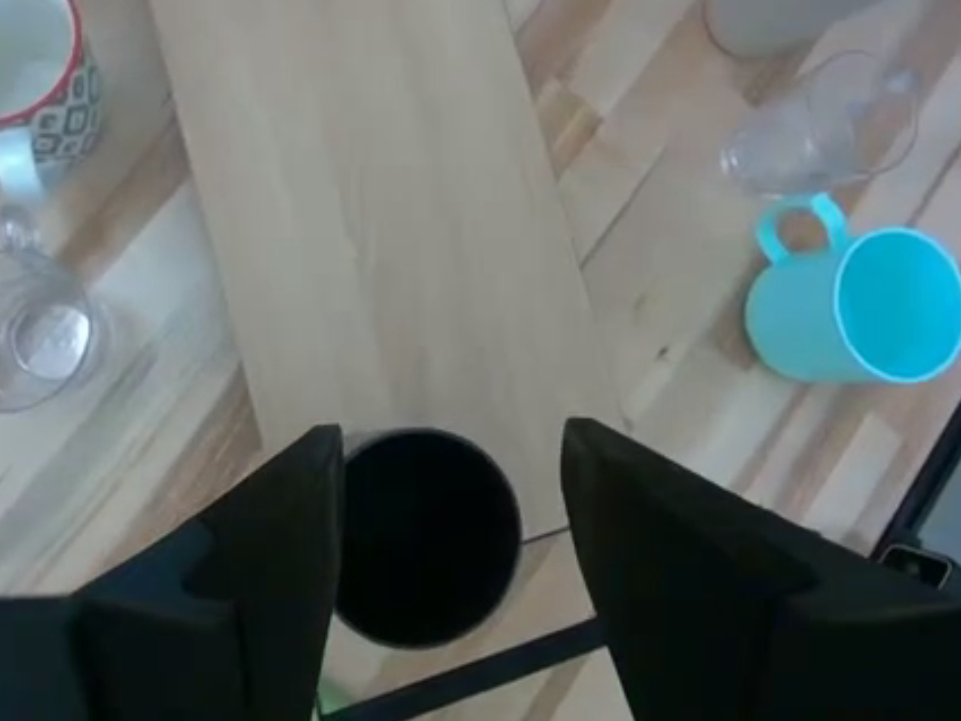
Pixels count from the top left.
Give the depth of the cup near [423, 534] relative to the camera. Use millimeters. Use a full sentence. In camera coordinates, the cup near [423, 534] has a depth of 279 mm.
Robot, how far up or down in your own frame do you need to shift to line up with the cup near [423, 534]? Use millimeters. Use a full sentence. Seen from the wrist camera, the cup near [423, 534] sits off the gripper axis vertically, at 114 mm down.
